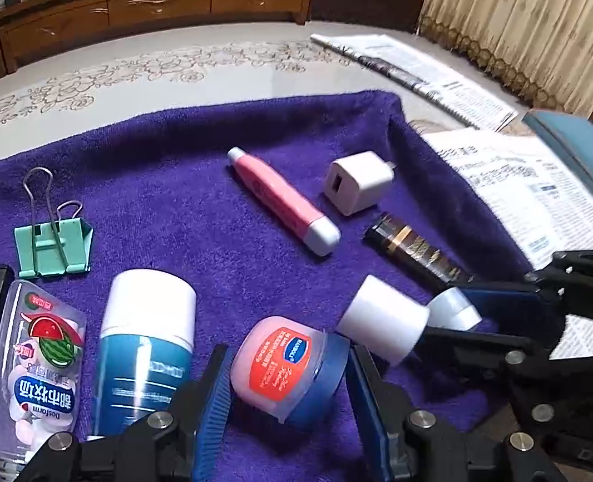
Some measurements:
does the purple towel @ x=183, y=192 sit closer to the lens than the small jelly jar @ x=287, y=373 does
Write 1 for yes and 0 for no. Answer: 0
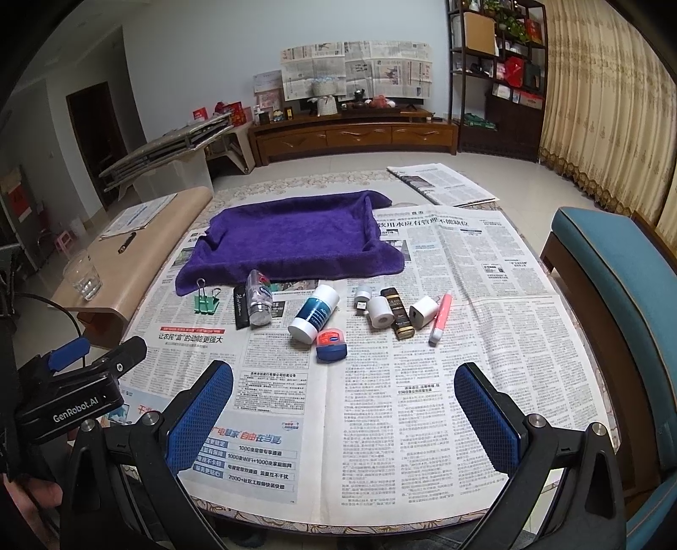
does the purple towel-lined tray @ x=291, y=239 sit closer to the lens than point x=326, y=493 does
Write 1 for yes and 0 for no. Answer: 0
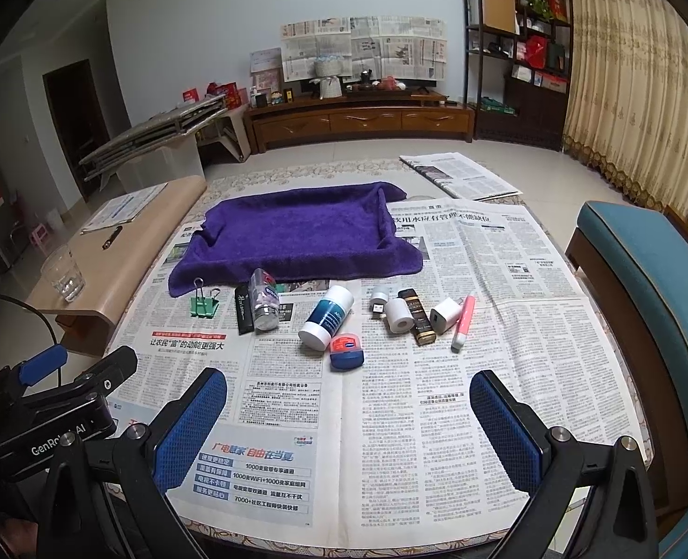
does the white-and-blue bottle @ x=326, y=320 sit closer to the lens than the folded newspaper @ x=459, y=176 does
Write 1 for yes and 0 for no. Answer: 1
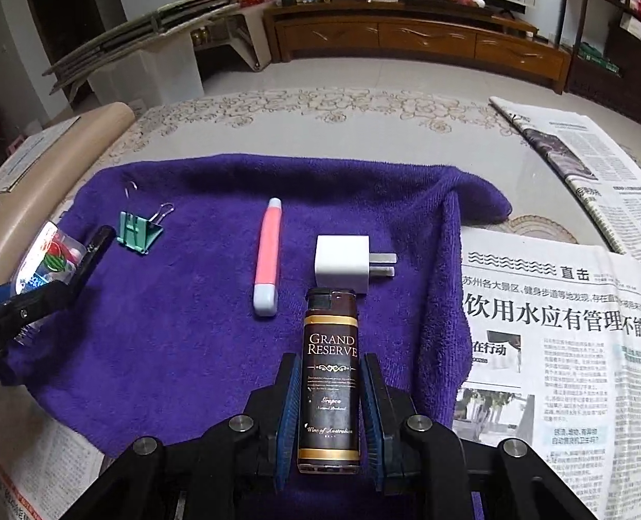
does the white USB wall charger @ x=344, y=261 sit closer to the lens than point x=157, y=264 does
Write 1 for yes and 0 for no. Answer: 1
